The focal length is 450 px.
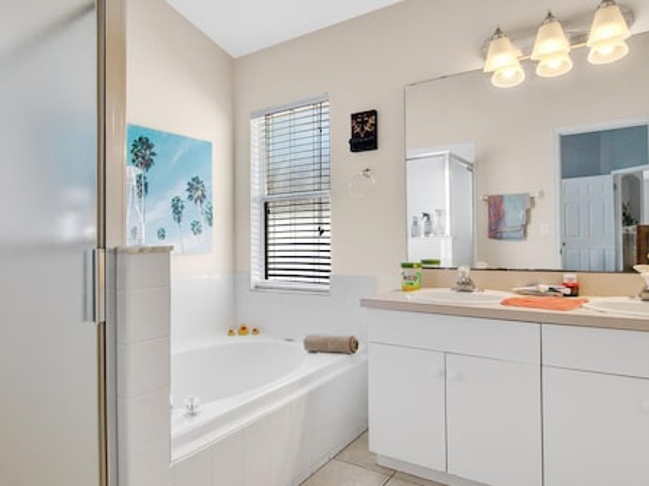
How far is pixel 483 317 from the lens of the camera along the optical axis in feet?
6.12

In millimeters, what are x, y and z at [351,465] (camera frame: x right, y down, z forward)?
(129, 1102, 2209)

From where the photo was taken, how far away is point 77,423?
1103 millimetres

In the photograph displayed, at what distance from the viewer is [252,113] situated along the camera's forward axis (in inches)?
132

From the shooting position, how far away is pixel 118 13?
1.21 metres

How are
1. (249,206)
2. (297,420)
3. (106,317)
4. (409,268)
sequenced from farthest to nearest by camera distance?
(249,206)
(409,268)
(297,420)
(106,317)

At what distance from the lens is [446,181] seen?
2.59 meters

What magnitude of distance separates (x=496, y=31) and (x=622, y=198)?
108 cm

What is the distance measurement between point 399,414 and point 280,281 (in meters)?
1.51

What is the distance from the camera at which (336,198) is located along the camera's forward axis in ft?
9.87

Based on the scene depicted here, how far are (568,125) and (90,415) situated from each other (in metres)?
2.35

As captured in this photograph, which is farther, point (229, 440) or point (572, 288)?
point (572, 288)

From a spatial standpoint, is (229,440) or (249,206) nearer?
(229,440)

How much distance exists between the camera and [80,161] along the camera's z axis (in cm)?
111

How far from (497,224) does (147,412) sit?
1.93m

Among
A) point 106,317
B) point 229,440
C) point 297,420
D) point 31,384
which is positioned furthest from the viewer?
point 297,420

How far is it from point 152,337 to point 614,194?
82.7 inches

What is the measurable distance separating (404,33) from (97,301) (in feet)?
7.85

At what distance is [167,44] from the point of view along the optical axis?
2.89 meters

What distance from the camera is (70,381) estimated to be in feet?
3.56

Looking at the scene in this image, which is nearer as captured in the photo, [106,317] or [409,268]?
[106,317]

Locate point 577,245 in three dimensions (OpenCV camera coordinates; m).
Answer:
(1.21, 0.01, 2.23)

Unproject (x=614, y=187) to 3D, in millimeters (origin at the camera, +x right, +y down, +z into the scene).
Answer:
(1333, -255, 2158)
